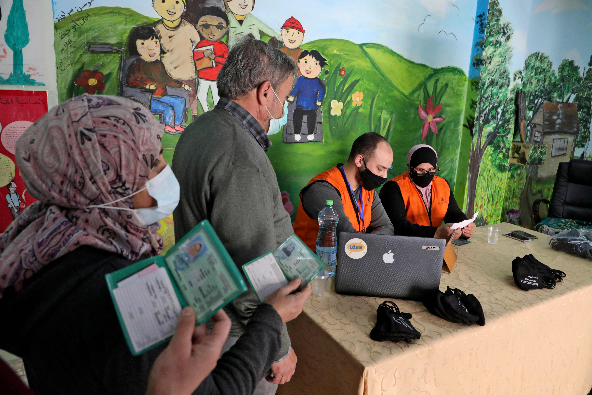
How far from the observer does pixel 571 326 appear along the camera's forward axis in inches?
66.5

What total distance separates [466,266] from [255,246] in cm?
139

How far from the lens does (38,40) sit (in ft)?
6.48

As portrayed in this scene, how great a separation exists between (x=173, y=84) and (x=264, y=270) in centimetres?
186

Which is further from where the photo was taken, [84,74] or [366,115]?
[366,115]

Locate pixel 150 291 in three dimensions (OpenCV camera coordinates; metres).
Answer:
(-0.29, 0.19, 0.68)

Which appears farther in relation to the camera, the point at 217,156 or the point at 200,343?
the point at 217,156

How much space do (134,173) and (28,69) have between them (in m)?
1.83

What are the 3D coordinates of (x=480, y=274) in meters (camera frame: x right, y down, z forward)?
(0.99, 0.41, 1.82)

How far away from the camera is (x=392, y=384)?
1.15 meters

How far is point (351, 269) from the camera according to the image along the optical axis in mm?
1469

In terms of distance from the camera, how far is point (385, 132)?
3.47 meters

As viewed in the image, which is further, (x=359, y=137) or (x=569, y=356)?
(x=359, y=137)

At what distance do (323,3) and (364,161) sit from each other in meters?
1.51

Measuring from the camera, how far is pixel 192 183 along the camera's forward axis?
114 cm

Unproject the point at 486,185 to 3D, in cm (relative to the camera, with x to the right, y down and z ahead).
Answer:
(233, -15, 416)

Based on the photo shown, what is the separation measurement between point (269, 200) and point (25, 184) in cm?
64

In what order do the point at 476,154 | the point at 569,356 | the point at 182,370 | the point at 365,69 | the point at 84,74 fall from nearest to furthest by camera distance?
the point at 182,370
the point at 569,356
the point at 84,74
the point at 365,69
the point at 476,154

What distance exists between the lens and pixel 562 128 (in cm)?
427

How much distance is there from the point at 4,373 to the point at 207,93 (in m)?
2.27

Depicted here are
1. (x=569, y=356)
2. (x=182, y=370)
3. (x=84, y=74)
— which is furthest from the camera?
(x=84, y=74)

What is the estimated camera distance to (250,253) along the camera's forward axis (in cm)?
110

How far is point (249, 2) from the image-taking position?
99.7 inches
